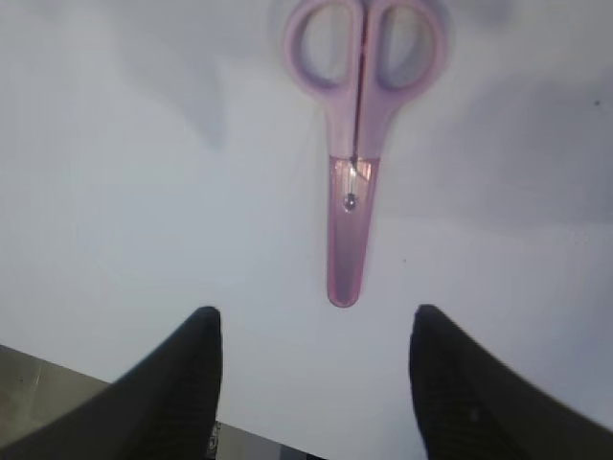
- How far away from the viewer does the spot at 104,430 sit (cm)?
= 7
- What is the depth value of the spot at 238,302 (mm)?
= 213
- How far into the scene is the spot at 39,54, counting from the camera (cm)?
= 17
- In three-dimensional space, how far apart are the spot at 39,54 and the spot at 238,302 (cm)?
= 12
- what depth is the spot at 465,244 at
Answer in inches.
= 8
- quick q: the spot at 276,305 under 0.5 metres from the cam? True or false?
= true
